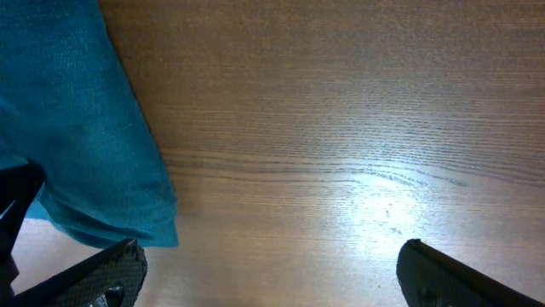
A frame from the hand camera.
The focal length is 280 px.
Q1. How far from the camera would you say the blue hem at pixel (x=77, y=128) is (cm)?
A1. approximately 20.7 centimeters

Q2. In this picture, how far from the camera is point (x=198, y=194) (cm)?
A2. approximately 27.6 centimeters

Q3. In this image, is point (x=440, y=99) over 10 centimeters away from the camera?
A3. yes

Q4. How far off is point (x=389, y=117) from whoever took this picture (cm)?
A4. approximately 23.0 centimeters

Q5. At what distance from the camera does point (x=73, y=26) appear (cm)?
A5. approximately 18.4 centimeters

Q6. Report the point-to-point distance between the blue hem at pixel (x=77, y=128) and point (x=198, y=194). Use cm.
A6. approximately 11.7 centimeters

